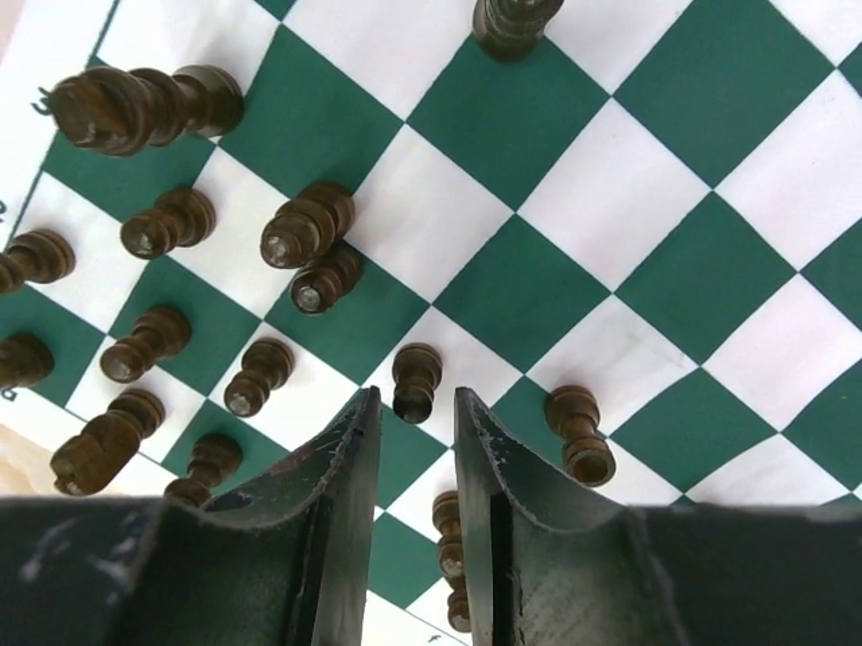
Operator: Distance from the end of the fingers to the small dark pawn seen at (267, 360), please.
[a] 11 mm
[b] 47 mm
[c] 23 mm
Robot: [b] 47 mm
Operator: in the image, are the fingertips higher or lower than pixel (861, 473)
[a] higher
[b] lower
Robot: [a] higher
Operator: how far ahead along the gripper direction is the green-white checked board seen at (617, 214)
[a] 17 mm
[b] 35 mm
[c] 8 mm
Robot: [b] 35 mm
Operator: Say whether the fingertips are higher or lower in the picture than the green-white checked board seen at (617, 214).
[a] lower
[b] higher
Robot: [a] lower
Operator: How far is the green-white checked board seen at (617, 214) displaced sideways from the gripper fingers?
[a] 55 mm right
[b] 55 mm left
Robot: [a] 55 mm right
